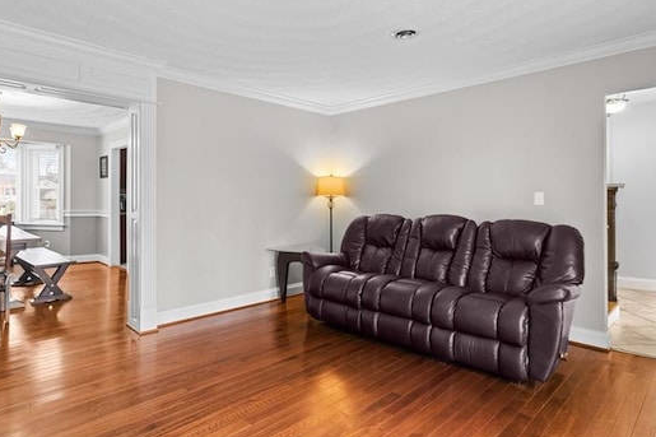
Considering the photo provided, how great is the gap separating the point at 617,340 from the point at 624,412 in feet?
4.65

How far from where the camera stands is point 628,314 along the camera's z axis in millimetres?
4497

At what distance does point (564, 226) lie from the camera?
3.27 m

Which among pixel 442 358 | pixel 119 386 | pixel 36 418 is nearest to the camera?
pixel 36 418

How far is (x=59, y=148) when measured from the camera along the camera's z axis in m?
6.99

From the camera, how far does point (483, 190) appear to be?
4.17 m

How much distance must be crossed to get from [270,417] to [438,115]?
344cm

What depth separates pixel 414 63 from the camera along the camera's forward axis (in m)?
3.75

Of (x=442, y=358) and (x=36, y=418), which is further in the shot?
(x=442, y=358)

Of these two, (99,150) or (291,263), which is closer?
(291,263)

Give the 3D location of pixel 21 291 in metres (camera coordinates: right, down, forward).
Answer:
(-3.95, 0.93, 5.06)

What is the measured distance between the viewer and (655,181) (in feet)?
18.1

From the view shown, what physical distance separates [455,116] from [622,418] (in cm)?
292

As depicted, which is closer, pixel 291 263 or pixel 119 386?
pixel 119 386

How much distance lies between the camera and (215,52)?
11.2 feet

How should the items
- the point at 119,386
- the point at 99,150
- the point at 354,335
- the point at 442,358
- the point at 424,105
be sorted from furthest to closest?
the point at 99,150
the point at 424,105
the point at 354,335
the point at 442,358
the point at 119,386

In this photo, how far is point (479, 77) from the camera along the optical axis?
4.12 m

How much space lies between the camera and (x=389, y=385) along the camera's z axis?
274cm

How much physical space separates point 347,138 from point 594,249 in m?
2.95

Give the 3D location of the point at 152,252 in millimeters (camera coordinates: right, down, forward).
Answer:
(-1618, 315, 3692)

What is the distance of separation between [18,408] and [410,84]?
13.9 feet

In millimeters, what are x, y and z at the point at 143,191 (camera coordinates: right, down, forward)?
(-1668, -242, 3615)

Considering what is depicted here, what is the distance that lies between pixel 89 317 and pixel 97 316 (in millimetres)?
73
